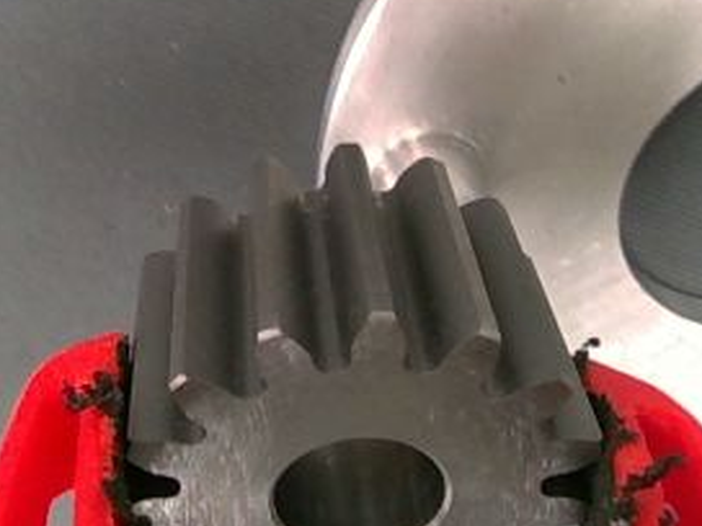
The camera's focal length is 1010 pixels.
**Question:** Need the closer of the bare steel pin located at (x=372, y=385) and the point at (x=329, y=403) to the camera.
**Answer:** Bare steel pin not visible.

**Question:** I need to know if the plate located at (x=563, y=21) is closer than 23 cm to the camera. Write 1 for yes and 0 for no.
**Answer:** 1

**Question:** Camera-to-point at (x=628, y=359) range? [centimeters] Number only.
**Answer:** 17.4

